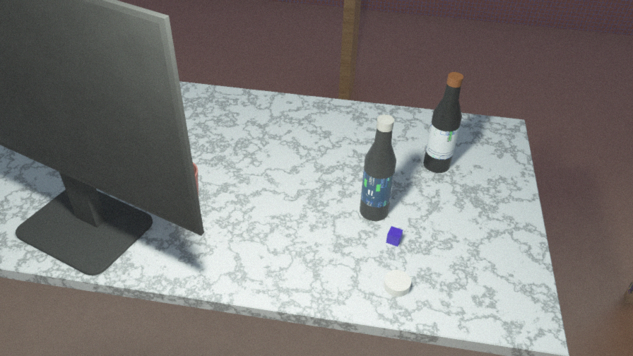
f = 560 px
Query: Which is closer to where the photo was taken from, the monitor located at (x=96, y=123) or the bottle located at (x=444, y=127)?
Result: the monitor
Query: please estimate depth for the block located at (x=394, y=236)
No need to be exact. Write numbers in words.
Result: forty-two inches
Query: Let me know the depth of the spot at pixel (x=71, y=205). No need to be exact. Write numbers in words.
Result: forty-five inches
Query: Depth reading at the spot at pixel (x=101, y=244)? No need to be exact. Write numbers in words.
Result: forty-two inches
Query: What is the true 3D distance from the bottle located at (x=444, y=127) to the block located at (x=394, y=236)? No need to be exact. Write numbers in words.
Result: ten inches
Query: How much distance lies between the cap located at (x=397, y=283) and the monitor located at (x=96, y=123), point to point? No need to be exact. Write numbers in words.
Result: twenty-two inches
